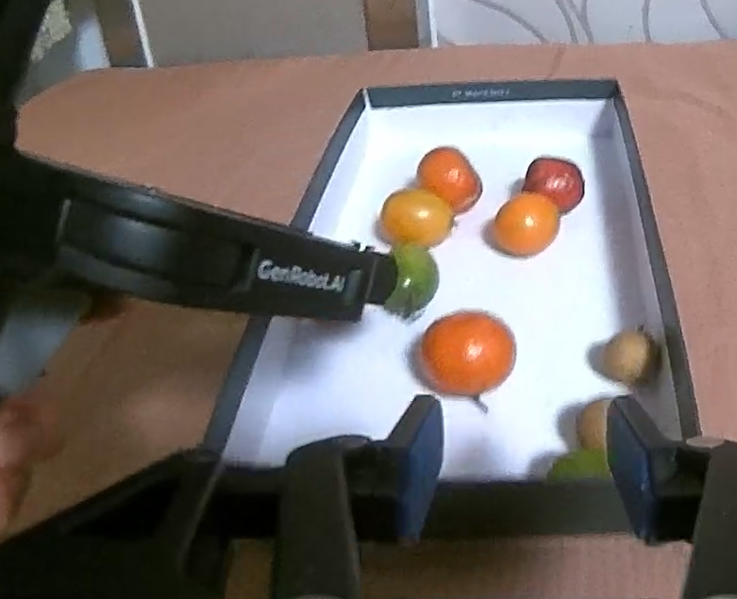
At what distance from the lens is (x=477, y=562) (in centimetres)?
23.5

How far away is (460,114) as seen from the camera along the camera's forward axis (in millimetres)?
453

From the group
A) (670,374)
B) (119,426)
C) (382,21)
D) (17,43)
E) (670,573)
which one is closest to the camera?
(17,43)

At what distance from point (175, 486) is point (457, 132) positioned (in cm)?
40.6

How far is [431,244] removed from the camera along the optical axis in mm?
369

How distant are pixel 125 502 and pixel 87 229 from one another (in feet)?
0.210

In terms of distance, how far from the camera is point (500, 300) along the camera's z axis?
0.339m

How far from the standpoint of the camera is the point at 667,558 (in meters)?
0.217

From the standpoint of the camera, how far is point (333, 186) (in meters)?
0.398

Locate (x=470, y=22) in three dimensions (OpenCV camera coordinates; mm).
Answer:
(102, -299, 710)

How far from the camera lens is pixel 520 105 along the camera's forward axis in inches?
17.39

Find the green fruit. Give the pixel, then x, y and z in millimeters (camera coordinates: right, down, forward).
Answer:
(416, 280), at (22, -9, 327)

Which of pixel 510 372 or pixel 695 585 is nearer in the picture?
pixel 695 585

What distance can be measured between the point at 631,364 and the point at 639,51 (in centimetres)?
39.6

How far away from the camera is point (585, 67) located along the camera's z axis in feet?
1.753

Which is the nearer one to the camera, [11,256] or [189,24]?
[11,256]

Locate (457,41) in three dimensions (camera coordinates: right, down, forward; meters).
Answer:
(0.091, -0.281, 0.728)

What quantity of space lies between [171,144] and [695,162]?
1.296 ft
